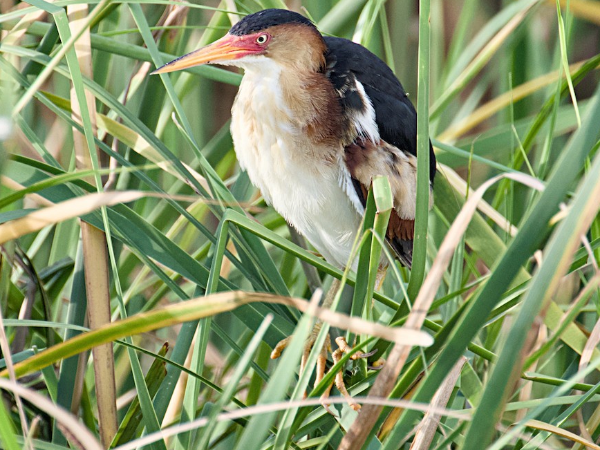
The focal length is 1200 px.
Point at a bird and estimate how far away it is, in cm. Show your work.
Position in the image: (318, 135)
Endpoints: (265, 12), (357, 407)
Size in the image = sqrt((357 - 265)^2 + (407 - 12)^2) = 406 px
Real size: about 17.5 cm
Distance = focal length * real size / size in the image = 1200 * 17.5 / 406 = 51.7 cm
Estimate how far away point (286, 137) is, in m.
0.52
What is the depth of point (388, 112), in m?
0.52
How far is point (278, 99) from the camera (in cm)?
51.6
